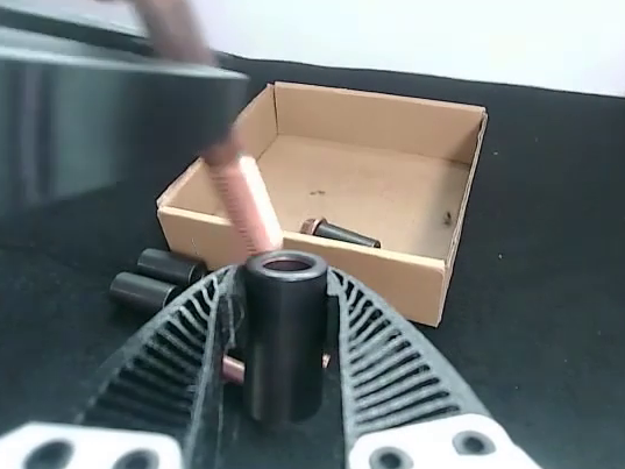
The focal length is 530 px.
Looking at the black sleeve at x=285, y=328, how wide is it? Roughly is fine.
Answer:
2 cm or so.
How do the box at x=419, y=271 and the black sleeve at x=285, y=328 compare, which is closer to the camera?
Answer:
The black sleeve sits closer.
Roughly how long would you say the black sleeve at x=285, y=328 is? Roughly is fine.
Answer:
My estimate is 4 cm.
